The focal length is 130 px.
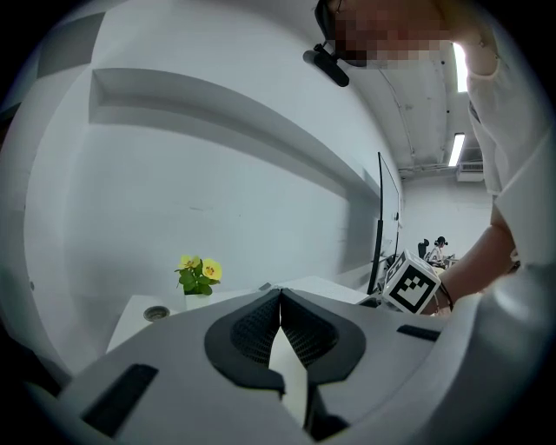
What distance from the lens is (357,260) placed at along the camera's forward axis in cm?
133.9

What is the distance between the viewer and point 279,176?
652 mm

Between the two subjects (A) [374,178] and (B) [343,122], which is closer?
(B) [343,122]

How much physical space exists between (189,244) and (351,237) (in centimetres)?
129.1

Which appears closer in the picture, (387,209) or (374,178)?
(387,209)

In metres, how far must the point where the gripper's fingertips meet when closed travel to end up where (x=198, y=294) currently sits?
0.267

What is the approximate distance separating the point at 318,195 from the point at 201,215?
69.3cm

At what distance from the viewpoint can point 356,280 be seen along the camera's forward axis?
1.408 meters

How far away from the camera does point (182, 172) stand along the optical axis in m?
0.403

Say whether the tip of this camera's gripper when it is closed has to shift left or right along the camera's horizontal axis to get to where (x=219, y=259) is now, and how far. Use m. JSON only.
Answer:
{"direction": "left", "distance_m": 0.250}

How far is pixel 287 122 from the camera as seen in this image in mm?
537

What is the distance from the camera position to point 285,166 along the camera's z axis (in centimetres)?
67.0

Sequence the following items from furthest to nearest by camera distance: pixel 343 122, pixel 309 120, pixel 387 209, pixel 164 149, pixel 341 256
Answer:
pixel 341 256 > pixel 387 209 > pixel 343 122 > pixel 309 120 > pixel 164 149

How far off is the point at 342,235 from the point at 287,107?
101.6 centimetres

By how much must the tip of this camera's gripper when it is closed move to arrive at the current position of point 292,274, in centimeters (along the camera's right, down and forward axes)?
(7.6, 25.6, 63.5)

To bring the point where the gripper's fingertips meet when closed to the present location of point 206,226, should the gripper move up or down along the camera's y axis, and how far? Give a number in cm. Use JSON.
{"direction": "up", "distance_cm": 3.7}

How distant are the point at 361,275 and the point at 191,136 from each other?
6.927 feet

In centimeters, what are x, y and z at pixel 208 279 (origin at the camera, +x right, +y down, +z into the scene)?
(-15.5, 12.7, 25.6)

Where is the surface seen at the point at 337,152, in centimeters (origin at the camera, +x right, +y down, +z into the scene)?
(37.5, -44.2, 73.0)

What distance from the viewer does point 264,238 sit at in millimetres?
624

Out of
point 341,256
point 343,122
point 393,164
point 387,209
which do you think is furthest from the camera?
point 393,164

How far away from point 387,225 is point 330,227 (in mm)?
517

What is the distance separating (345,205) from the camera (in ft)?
3.508

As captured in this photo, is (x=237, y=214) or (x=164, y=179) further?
(x=237, y=214)

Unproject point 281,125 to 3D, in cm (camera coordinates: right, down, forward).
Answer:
(1.4, -48.1, 56.3)

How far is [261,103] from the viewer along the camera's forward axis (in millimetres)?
426

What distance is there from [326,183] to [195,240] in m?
0.864
